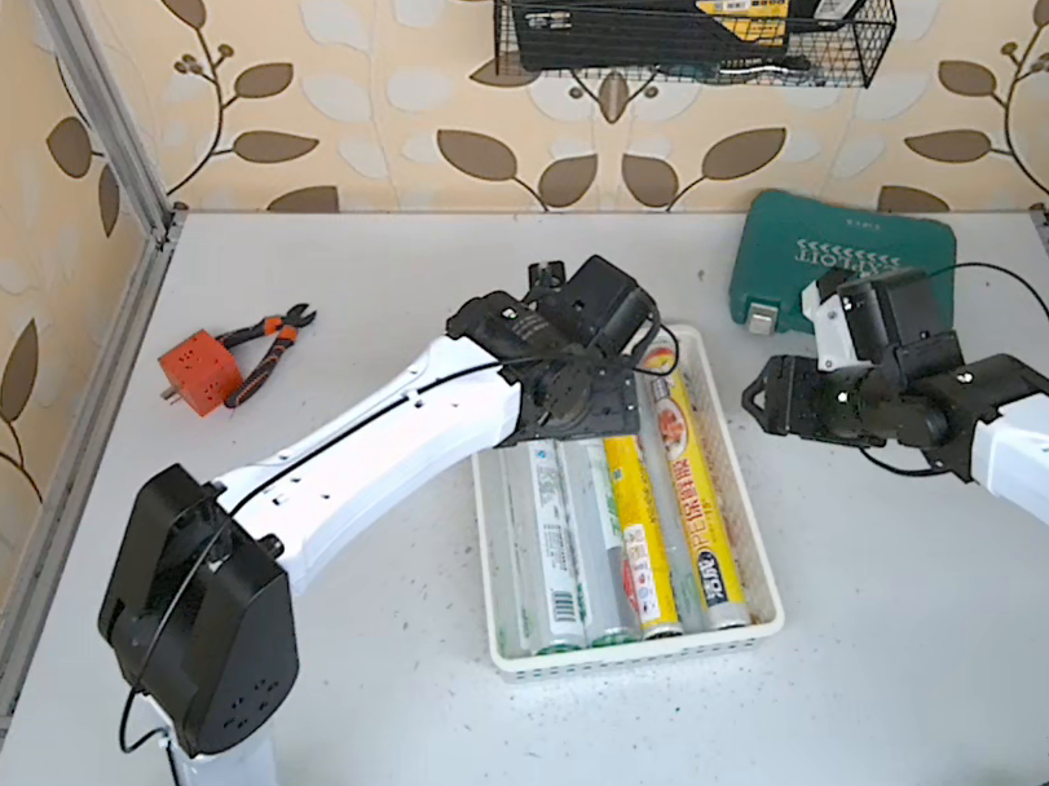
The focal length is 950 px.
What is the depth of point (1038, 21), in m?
1.042
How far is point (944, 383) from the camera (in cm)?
62.9
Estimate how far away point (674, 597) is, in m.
0.837
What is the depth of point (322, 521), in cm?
48.2
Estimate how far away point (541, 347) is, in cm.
58.7
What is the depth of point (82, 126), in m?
1.110
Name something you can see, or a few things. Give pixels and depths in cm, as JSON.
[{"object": "green white wrap roll", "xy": [511, 539], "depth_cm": 89.1}, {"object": "black yellow tool in basket", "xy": [749, 5], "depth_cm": 82.3}, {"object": "orange black cutting pliers", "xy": [283, 330], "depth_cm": 110.1}, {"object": "green plastic tool case", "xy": [783, 244], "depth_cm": 115.5}]
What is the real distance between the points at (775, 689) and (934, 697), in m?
0.145
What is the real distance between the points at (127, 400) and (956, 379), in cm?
86.1
